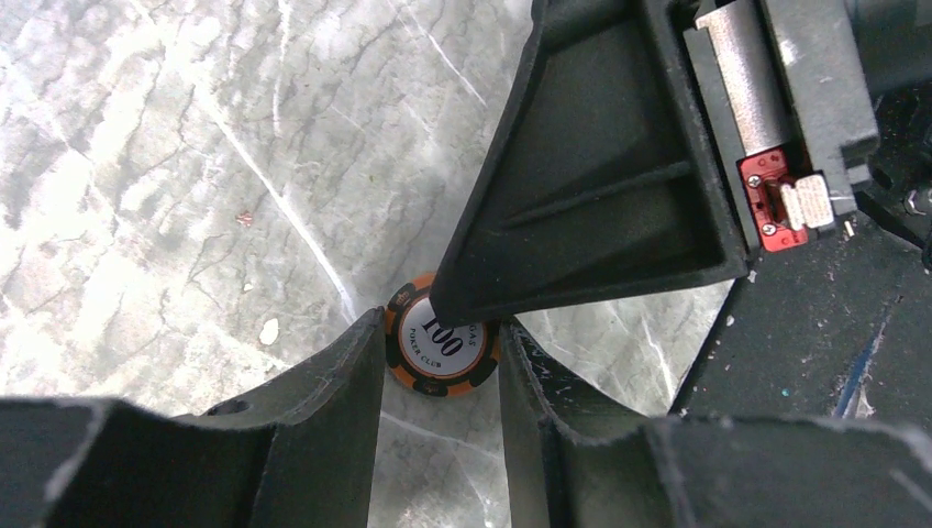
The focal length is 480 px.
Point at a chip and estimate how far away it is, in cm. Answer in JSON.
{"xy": [441, 358], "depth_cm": 15.1}
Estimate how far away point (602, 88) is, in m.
0.102
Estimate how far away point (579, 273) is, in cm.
11.2
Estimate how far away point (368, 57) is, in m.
0.162
